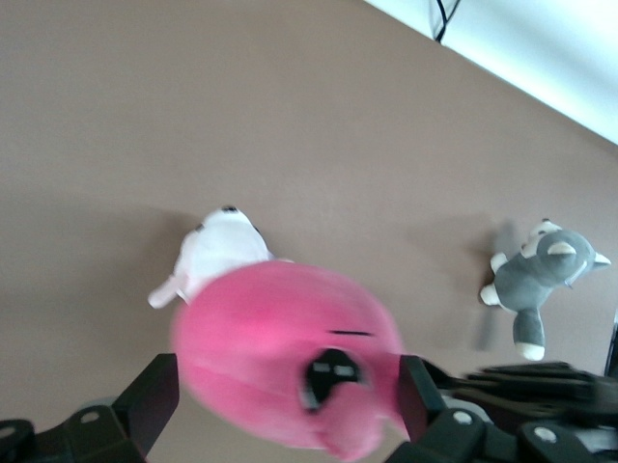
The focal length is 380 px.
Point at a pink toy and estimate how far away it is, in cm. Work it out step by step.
Position in the image: (286, 347)
Edge pixels: (271, 439), (317, 267)
Size in the image = sqrt((317 - 271)**2 + (439 - 267)**2) = 178 px
Actual size ~ 8.2 cm
Depth = focal length * actual size / size in the image = 380 * 8.2 / 178 = 17.5 cm
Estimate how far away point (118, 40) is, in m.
0.466
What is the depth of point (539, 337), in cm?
70.6
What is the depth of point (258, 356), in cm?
16.8
